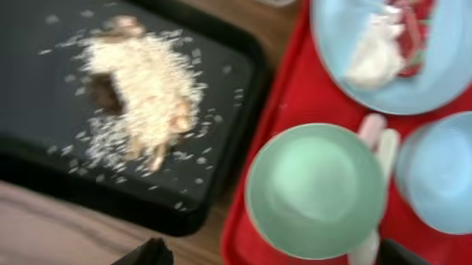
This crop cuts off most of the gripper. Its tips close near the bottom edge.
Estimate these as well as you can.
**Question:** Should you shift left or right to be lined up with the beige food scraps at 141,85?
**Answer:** left

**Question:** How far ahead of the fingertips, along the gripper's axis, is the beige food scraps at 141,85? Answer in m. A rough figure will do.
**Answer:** roughly 0.18 m

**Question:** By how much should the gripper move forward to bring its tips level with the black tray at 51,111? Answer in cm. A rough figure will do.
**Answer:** roughly 17 cm

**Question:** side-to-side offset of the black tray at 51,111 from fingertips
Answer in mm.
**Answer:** left by 201 mm

